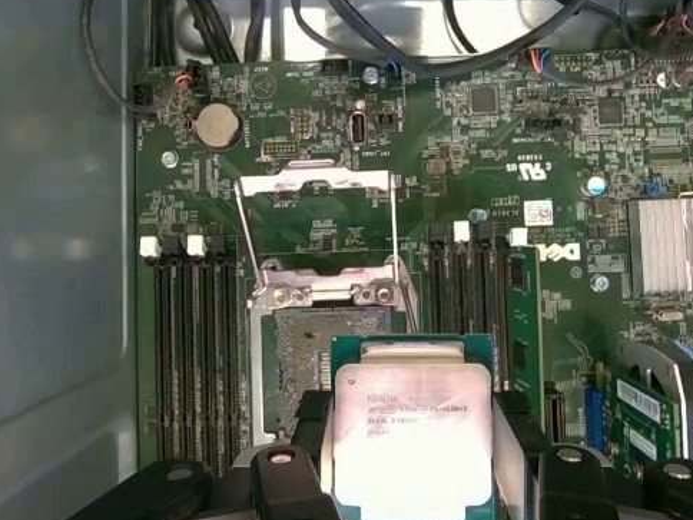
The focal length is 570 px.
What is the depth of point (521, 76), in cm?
26.2
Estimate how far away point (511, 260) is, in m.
0.24
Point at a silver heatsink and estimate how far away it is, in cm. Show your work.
Location: (686, 244)
Edge pixels: (683, 197), (687, 292)
Size in the image = √((687 - 683)² + (292 - 197)²) = 95 px
Physical size ≈ 4.1 cm
Distance = focal length · physical size / size in the image = 570 · 4.1 / 95 = 24.6 cm
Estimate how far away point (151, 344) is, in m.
0.26
